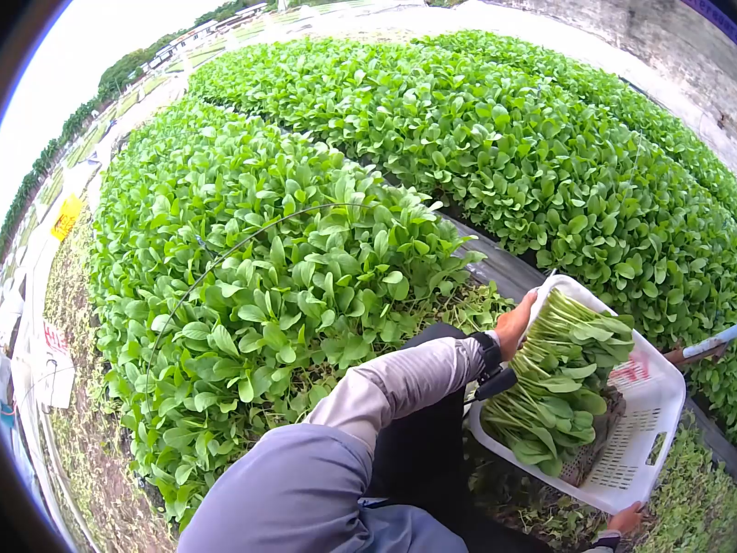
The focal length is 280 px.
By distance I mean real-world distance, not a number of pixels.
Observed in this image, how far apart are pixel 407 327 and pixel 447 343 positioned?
419mm

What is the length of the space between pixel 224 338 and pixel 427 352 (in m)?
0.515

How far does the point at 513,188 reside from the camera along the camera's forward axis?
97.2cm

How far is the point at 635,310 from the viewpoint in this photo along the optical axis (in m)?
0.760

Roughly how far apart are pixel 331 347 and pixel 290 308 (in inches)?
5.96

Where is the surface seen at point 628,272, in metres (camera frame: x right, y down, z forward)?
(0.959, -0.016, 0.715)

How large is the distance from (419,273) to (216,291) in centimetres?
60.3

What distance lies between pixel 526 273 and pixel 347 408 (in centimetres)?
103.3

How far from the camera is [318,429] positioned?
0.242 meters

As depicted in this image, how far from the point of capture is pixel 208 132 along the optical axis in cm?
131.2

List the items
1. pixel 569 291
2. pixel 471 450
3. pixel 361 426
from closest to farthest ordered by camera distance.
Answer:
pixel 361 426 < pixel 569 291 < pixel 471 450

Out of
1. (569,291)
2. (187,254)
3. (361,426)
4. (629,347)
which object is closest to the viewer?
(361,426)

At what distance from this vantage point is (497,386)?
1.281 ft

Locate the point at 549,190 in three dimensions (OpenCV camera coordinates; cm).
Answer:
(71.4, -34.8, 92.2)

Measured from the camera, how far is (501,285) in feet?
3.529

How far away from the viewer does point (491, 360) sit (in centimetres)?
39.6

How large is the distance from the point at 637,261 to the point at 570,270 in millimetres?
306

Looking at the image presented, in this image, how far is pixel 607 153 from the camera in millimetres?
962

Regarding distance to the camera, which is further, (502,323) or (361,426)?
(502,323)

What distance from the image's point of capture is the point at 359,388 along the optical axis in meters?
0.333

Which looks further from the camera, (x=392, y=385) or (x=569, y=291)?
(x=569, y=291)

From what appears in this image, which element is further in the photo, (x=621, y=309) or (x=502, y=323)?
(x=621, y=309)

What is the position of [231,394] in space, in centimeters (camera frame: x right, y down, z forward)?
(-41.2, 34.2, 70.9)
